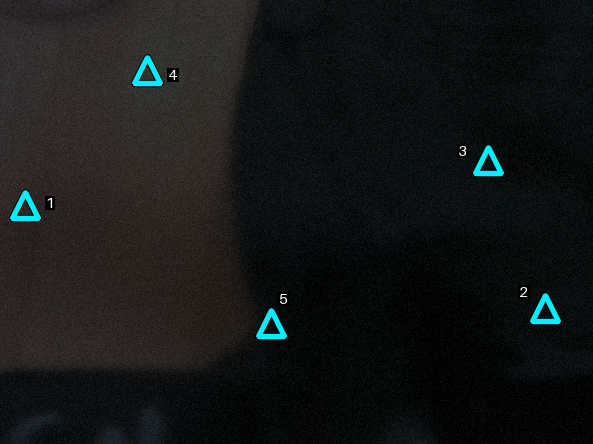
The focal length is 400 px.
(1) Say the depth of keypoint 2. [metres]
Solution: around 0.091m
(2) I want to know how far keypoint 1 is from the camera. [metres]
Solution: around 0.107m
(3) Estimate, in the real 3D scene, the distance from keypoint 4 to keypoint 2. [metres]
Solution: around 0.113m
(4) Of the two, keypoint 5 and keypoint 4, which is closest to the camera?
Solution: keypoint 5
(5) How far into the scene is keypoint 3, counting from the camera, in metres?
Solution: around 0.092m
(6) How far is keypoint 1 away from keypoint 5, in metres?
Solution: around 0.077m
